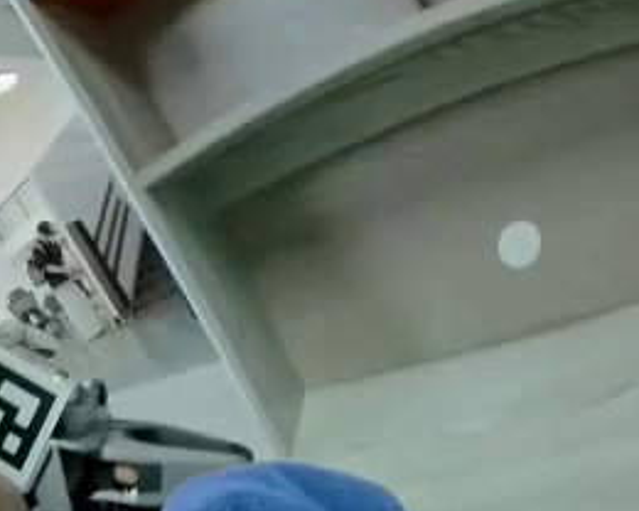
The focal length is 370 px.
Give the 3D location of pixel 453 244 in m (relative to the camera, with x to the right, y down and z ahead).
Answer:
(0.151, -0.015, 0.443)

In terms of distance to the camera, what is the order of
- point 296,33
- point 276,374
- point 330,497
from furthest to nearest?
point 276,374 > point 296,33 > point 330,497

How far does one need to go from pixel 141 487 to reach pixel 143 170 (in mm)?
255

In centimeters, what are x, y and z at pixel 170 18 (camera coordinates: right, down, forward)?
(-14.5, -27.5, 37.9)

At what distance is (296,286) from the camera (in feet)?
1.53

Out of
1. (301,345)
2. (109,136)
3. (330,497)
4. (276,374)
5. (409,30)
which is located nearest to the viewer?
(330,497)

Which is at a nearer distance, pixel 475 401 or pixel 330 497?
pixel 330 497

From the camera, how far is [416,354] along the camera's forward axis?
48.2 cm

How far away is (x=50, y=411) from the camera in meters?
0.15

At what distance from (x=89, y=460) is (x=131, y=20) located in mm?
460

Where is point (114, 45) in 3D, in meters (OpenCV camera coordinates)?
(-0.207, -0.249, 0.362)

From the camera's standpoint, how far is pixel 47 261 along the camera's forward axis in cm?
340.0

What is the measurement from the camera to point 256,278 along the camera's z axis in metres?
0.47

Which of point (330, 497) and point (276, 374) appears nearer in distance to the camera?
point (330, 497)

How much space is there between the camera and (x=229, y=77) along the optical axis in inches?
15.72

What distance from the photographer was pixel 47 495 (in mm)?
130

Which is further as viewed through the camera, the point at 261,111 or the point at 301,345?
the point at 301,345

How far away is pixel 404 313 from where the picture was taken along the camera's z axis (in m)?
0.47

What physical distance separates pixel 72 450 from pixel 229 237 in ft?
1.07

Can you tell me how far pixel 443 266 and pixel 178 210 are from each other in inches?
11.88

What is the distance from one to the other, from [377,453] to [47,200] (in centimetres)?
408.7

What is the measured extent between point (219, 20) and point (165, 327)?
3007 millimetres

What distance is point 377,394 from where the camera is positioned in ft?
1.49
